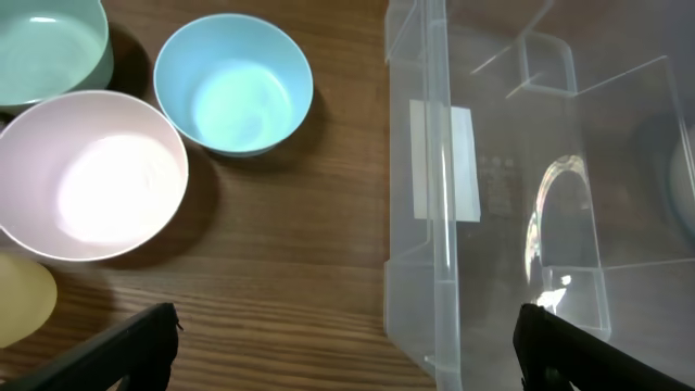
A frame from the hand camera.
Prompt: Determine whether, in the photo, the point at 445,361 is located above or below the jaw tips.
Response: below

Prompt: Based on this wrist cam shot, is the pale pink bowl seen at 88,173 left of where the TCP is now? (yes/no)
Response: yes

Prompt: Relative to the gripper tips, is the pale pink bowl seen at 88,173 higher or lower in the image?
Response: higher

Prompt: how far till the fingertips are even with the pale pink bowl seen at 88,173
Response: 7.1 in

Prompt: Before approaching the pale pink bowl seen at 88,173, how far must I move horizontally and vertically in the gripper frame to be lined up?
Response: 8.0 in left / 1.2 in down

